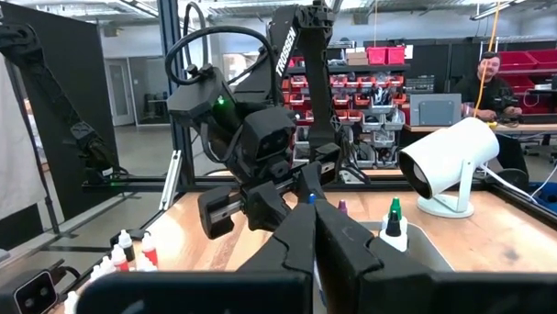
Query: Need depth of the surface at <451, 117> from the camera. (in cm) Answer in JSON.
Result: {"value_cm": 206.0}
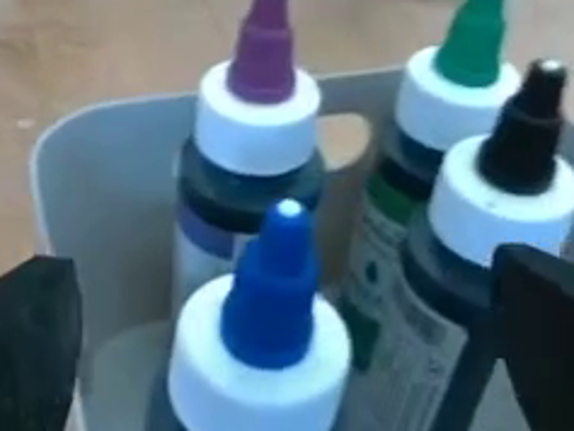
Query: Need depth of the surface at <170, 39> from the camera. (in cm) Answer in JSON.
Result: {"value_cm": 38.2}
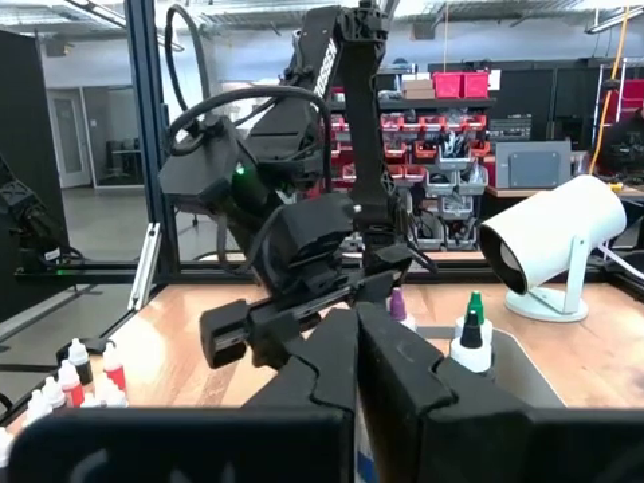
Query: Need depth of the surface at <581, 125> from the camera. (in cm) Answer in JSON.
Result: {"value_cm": 403.2}
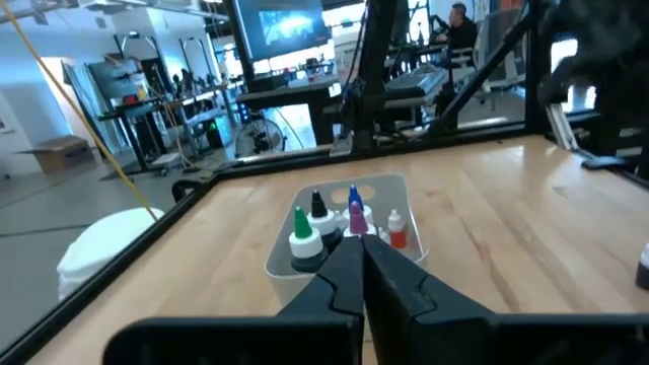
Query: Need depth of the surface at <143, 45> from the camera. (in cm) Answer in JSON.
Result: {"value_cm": 440.7}
